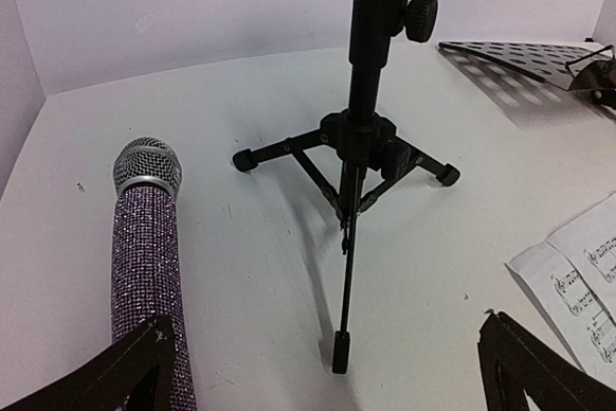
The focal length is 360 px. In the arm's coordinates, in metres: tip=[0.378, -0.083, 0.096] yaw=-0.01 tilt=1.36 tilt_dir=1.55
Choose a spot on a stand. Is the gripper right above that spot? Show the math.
Stand: at (365, 142)
Going straight down, the gripper lands at: (319, 409)
Error right in the picture ≈ 0.020 m
Error up in the picture ≈ 0.110 m
Picture right, in the arm's axes = (cos(yaw), sin(yaw)) = (cos(-0.01), sin(-0.01)) = (1.000, -0.010)
Picture up, in the arm's axes = (-sin(yaw), cos(yaw)) = (0.010, 1.000)
Move = error right * picture right + error up * picture up = 0.020 * (1.000, -0.010) + 0.110 * (0.010, 1.000) = (0.021, 0.110) m
Target = tip + move = (0.378, -0.083) + (0.021, 0.110) = (0.399, 0.027) m
Distance to move = sqrt(0.021^2 + 0.110^2) = 0.112 m
Lined up (within 0.02 m)? 0.112 >= 0.02, so no
